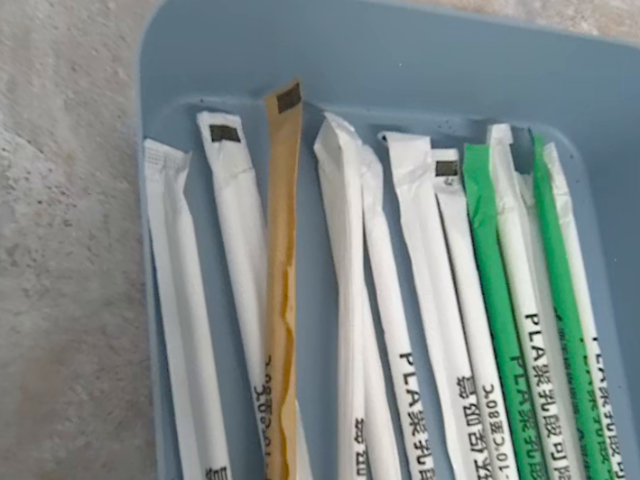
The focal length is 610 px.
### Need depth of the surface at (x=401, y=455) from the camera. [cm] A rough figure will do. Format: JSON
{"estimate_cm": 17}

### What's the range from the camera to the boxed straws at (x=500, y=324) (cm)? A rough figure will do. Format: JSON
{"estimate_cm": 19}

### the surface at (x=355, y=479) vs the surface at (x=437, y=143), which is further away
Format: JSON
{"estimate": "surface at (x=437, y=143)"}

### The surface at (x=633, y=64) or the surface at (x=41, y=219), which one's closer? Format: JSON
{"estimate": "surface at (x=41, y=219)"}

### dist the surface at (x=552, y=178) to the boxed straws at (x=500, y=324) (cm)? A rough figure will do. Format: JSON
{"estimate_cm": 6}

### Camera-to-surface at (x=552, y=178) range (cm)? A rough figure will do. Format: JSON
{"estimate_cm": 22}

### If I drew a straight line from the surface at (x=41, y=219) to the surface at (x=547, y=287), how long would it be (cm)? A rough figure will do. Format: JSON
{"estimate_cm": 16}

### Depth reading at the surface at (x=547, y=287) (cm)? A rough figure will do. Format: JSON
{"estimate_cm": 20}

